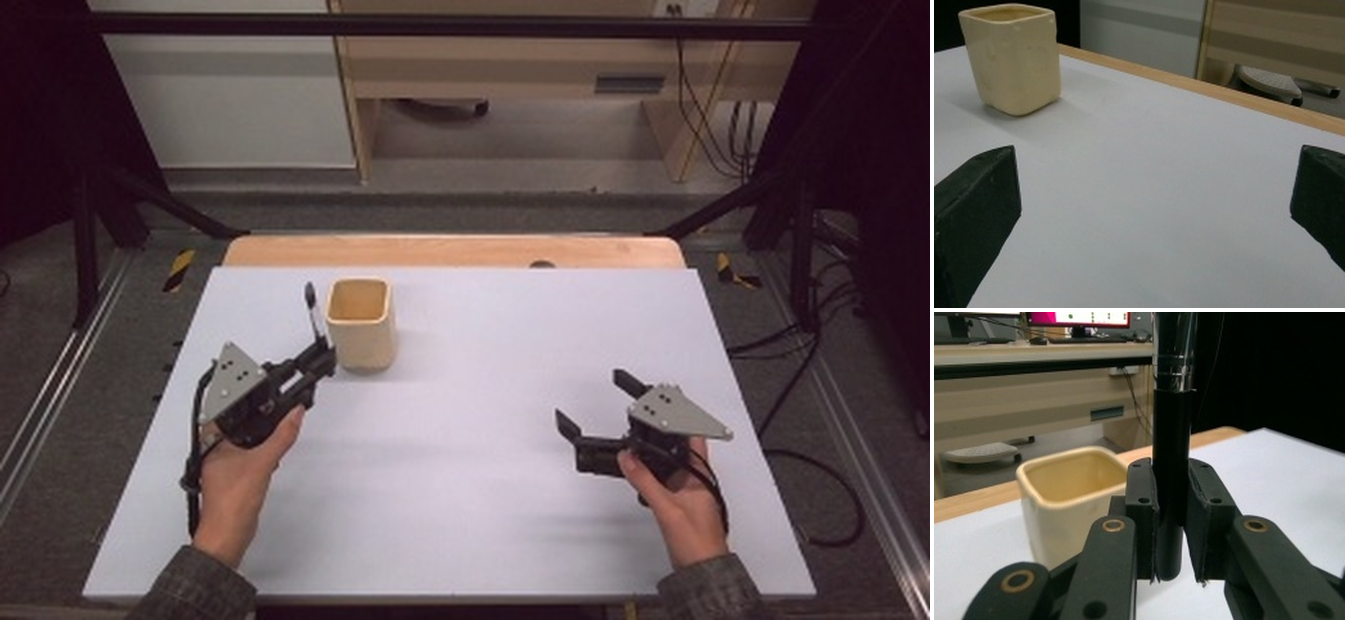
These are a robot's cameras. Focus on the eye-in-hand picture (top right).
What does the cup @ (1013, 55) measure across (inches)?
About 4 inches.
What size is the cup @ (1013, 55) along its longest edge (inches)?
About 5 inches.
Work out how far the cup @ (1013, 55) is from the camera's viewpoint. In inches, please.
About 12 inches.
